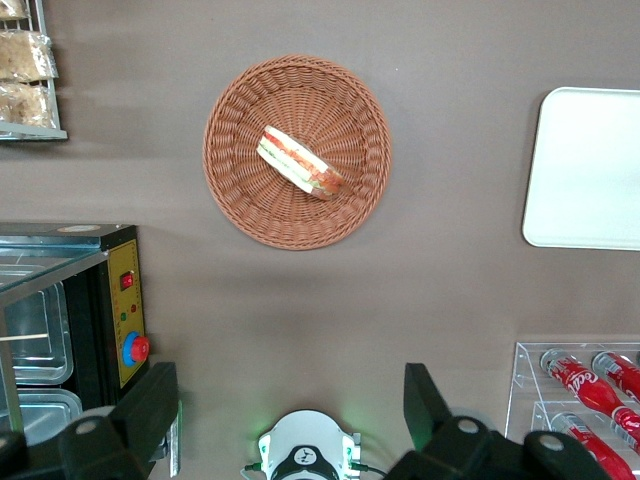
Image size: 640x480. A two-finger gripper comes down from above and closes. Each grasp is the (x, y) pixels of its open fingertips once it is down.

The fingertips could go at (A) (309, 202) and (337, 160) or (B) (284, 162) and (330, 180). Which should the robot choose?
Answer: A

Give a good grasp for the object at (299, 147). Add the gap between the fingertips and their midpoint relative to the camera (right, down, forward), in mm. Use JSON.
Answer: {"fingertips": [[292, 195], [318, 142]], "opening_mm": 86, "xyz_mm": [-26, -110, 564]}

